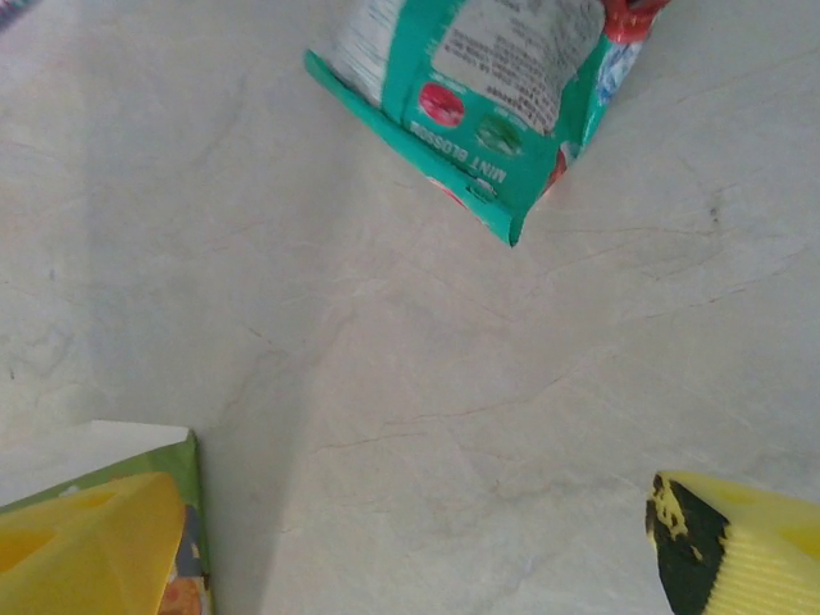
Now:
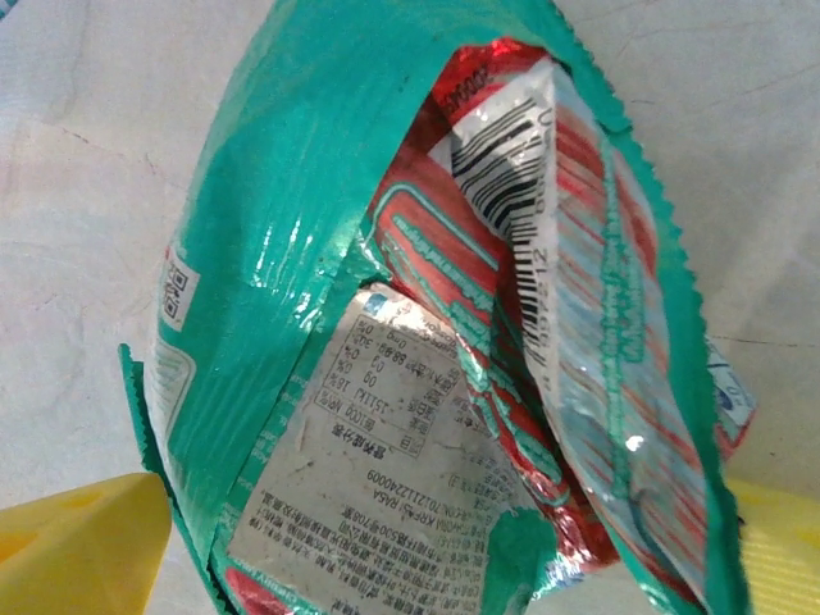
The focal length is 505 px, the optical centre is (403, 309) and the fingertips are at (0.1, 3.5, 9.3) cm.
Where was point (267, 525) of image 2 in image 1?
[454, 48]
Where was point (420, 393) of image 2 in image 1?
out of view
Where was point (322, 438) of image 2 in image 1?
[487, 1]
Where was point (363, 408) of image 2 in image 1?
out of view
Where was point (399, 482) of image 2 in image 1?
[526, 24]
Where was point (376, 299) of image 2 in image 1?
out of view
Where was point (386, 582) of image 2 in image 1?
[516, 77]
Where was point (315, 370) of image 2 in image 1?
out of view
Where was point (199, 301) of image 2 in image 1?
out of view
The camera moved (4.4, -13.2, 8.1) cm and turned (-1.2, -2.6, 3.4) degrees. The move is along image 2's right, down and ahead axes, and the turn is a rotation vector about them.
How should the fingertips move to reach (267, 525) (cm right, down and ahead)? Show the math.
Same point in image 1: (454, 48)
Lens distortion: small
Without the rotation = (454, 48) rotated by (1.2, 2.6, -3.4) degrees = (462, 30)
Shift in y = 30 − 525 = -495 px
Pixels from centre = 30 − 309 = -279 px
Depth = (focal length × move down − pixels from centre × move ahead) ÷ shift = (505 × (-13.2) − (-279) × 8.1) ÷ (-495) = (-6666 − (-2259.9)) ÷ (-495) = -4406.1 ÷ (-495) = 8.9 cm
Right of the camera = (x − centre x) × depth ÷ focal length = (267 − 403) × 8.9 ÷ 505 = -2.4 cm
Down from the camera = (y − centre y) × depth ÷ focal length = (525 − 309) × 8.9 ÷ 505 = 3.8 cm
From the fingertips = (right, down, depth) − fingertips = (-2.4, 3.8, 8.9) − (0.1, 3.5, 9.3) = (-2.5, 0.3, -0.4) cm
Between the fingers? maybe
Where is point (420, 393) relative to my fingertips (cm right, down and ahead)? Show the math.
Same point in image 1: out of view, so can't triangulate
Estimated depth ≈ 8.1 cm
Right of the camera = (x − centre x) × depth ÷ focal length = (420 − 403) × 8.1 ÷ 505 = 0.3 cm
Down from the camera = (y − centre y) × depth ÷ focal length = (393 − 309) × 8.1 ÷ 505 = 1.3 cm
From the fingertips = (right, down, depth) − fingertips = (0.3, 1.3, 8.1) − (0.1, 3.5, 9.3) = (0.2, -2.2, -1.2) cm
Between the fingers? no
